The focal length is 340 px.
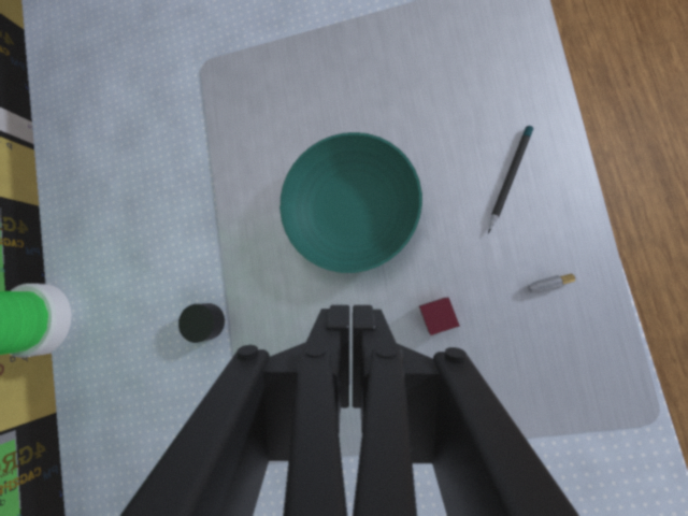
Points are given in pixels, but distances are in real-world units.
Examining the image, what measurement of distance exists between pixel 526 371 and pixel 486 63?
33.4cm

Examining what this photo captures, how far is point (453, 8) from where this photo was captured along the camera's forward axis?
39.5 centimetres

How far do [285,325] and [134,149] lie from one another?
0.305 meters

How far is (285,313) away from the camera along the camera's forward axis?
0.389 metres

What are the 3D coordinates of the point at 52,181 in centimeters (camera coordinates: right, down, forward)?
(-39.4, -10.4, 46.2)

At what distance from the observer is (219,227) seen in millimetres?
413

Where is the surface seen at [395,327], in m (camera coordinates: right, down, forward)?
(0.055, 0.075, 0.368)

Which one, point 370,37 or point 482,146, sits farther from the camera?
point 370,37

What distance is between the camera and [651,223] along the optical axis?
114.7 centimetres

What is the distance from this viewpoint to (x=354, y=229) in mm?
382

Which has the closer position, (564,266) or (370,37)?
(564,266)

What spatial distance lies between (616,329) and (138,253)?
21.21 inches

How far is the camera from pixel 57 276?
0.445m

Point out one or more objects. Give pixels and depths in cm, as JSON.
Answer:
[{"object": "plug", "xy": [550, 283], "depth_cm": 33.7}, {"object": "block", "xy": [439, 315], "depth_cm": 33.4}, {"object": "bowl", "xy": [350, 202], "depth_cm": 38.6}, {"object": "cylinder", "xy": [201, 323], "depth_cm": 38.0}, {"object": "pen", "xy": [511, 175], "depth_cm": 35.7}]

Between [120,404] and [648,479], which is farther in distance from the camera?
[120,404]

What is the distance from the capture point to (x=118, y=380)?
41.6cm

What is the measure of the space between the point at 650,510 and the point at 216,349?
1.505 feet

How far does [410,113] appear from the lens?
1.280 feet
